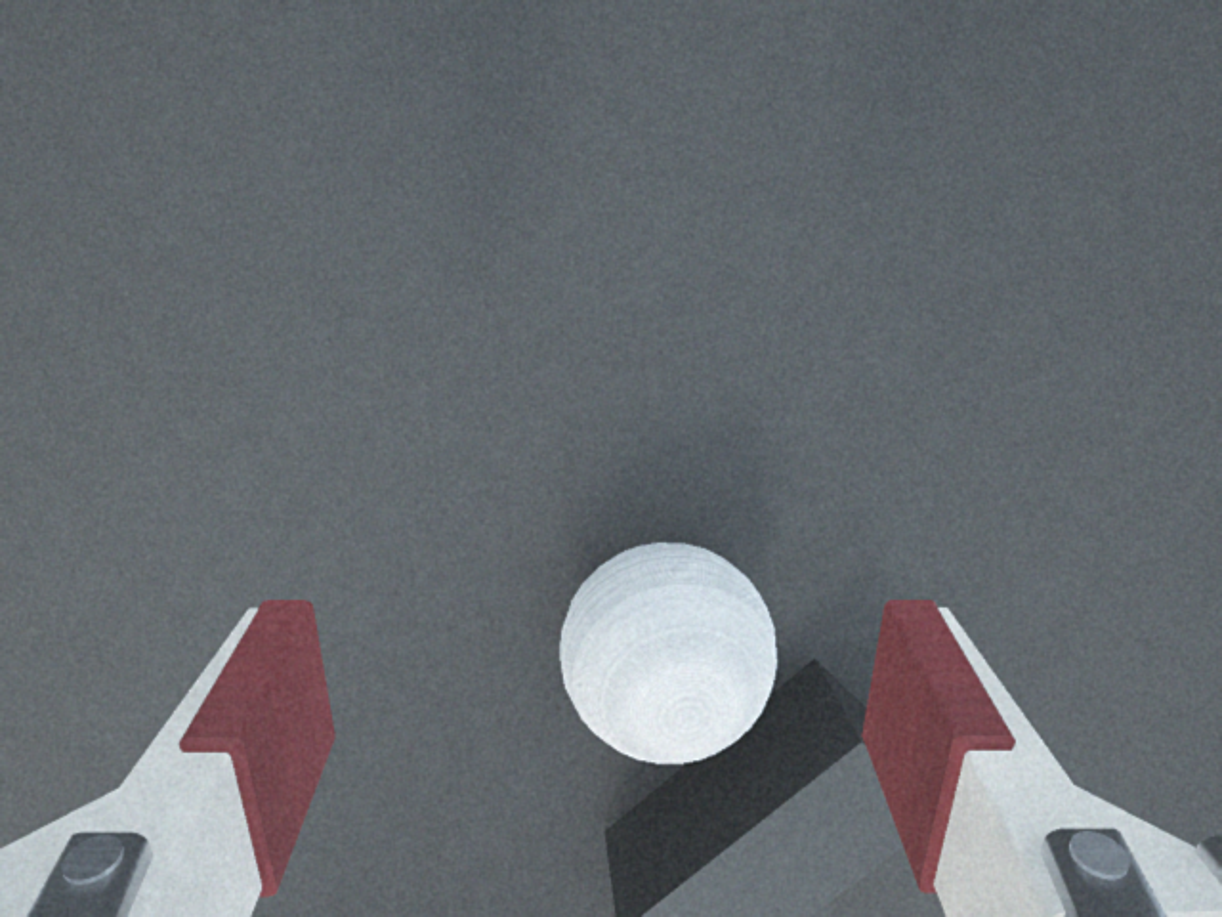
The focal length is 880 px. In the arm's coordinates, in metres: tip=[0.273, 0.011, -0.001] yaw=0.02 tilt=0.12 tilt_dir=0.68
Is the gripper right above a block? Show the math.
Block: pixel (760, 816)
Where the gripper would land: (565, 463)
Offset right in the picture ≈ 0.040 m
Offset up in the picture ≈ -0.072 m
Picture right, in the arm's axes = (cos(yaw), sin(yaw)) = (cos(0.02), sin(0.02)) = (1.000, 0.020)
Picture up, in the arm's axes = (-sin(yaw), cos(yaw)) = (-0.020, 1.000)
Move = offset right · picture right + offset up · picture up = 0.040 · (1.000, 0.020) + (-0.072) · (-0.020, 1.000) = (0.041, -0.071) m
Target = tip + move = (0.273, 0.011) + (0.041, -0.071) = (0.314, -0.060) m
Length of the move = √(0.041² + (-0.071)²) = 0.082 m
Lined up (within 0.02 m)? 0.082 ≥ 0.02, so no
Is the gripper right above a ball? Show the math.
Ball: pixel (669, 652)
Where the gripper would land: (565, 463)
Offset right in the picture ≈ 0.016 m
Offset up in the picture ≈ -0.021 m
Picture right, in the arm's axes = (cos(yaw), sin(yaw)) = (cos(0.02), sin(0.02)) = (1.000, 0.020)
Picture up, in the arm's axes = (-sin(yaw), cos(yaw)) = (-0.020, 1.000)
Move = offset right · picture right + offset up · picture up = 0.016 · (1.000, 0.020) + (-0.021) · (-0.020, 1.000) = (0.016, -0.021) m
Target = tip + move = (0.273, 0.011) + (0.016, -0.021) = (0.289, -0.010) m
Length of the move = √(0.016² + (-0.021)²) = 0.026 m
Lined up (within 0.02 m)? 0.026 ≥ 0.02, so no
